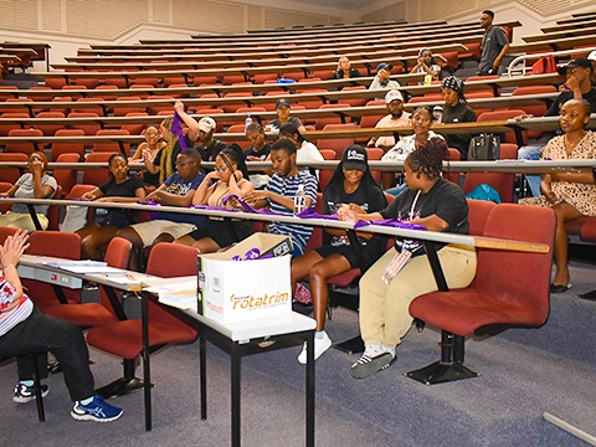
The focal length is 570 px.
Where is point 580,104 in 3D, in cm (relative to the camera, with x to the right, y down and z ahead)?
(158, -66, 315)

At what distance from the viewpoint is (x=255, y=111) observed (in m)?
7.55

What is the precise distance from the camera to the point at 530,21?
1206 centimetres

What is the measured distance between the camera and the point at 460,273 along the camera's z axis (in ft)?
8.52

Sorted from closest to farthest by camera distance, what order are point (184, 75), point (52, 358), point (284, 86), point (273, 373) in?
1. point (273, 373)
2. point (52, 358)
3. point (284, 86)
4. point (184, 75)

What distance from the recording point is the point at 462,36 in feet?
33.7

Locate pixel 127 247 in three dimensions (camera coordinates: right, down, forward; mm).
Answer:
(-884, 126, 2983)

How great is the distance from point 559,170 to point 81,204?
3218 mm

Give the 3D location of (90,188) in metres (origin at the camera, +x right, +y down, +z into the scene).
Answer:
(-1.81, -0.31, 5.03)

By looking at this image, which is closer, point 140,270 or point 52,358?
point 52,358

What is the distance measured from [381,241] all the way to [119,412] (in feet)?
5.04

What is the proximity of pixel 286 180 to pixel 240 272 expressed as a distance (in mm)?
1902

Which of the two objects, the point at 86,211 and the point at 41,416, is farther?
the point at 86,211

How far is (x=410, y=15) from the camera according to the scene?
15555 mm

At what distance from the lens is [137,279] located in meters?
2.51

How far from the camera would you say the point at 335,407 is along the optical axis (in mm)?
2512

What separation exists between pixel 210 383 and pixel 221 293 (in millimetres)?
1231

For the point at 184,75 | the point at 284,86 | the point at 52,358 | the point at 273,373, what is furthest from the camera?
the point at 184,75

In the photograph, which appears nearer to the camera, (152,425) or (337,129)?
(152,425)

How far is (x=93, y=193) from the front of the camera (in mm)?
4749

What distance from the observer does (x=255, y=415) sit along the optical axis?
2525mm

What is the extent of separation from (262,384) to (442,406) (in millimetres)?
1067

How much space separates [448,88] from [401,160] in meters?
1.01
